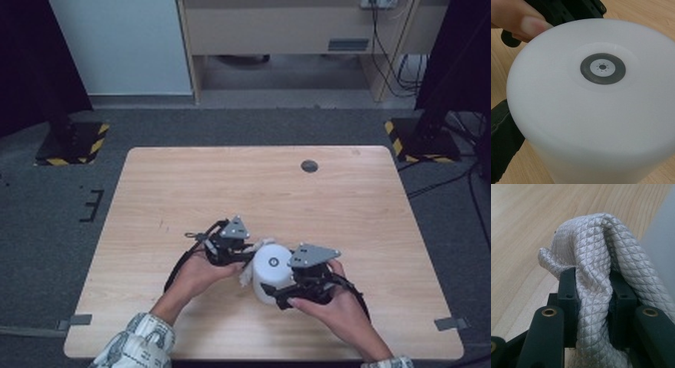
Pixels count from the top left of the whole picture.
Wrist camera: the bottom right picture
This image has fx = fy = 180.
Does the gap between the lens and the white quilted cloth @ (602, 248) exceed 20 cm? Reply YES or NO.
NO
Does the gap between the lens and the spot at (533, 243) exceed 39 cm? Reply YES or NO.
NO
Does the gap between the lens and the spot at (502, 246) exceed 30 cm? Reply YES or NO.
NO
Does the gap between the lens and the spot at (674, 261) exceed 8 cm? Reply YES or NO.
YES
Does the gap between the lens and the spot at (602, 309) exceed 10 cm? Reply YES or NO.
NO
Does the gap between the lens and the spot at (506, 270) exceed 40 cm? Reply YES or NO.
NO
